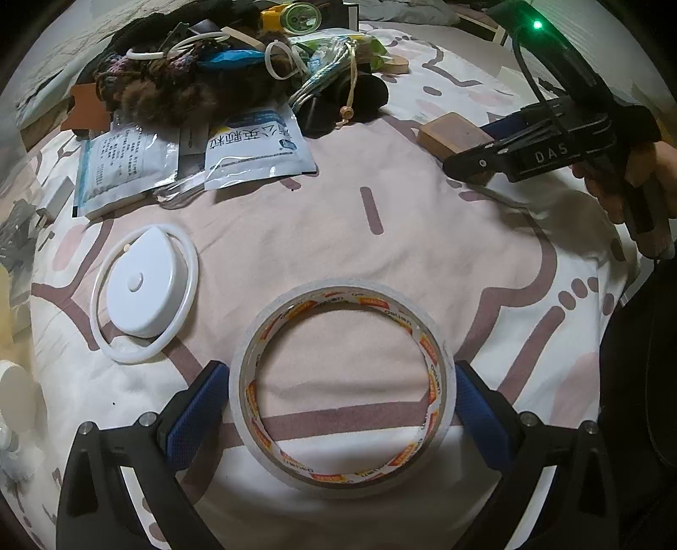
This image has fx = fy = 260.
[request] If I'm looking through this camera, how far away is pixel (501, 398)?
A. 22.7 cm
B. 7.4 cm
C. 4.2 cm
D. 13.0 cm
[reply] B. 7.4 cm
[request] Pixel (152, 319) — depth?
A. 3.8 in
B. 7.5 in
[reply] A. 3.8 in
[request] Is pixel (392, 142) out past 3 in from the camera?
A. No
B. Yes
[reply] B. Yes
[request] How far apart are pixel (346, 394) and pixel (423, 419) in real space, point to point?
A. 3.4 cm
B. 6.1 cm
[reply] A. 3.4 cm
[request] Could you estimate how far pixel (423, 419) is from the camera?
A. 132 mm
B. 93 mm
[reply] B. 93 mm
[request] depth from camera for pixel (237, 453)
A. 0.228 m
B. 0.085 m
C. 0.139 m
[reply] B. 0.085 m
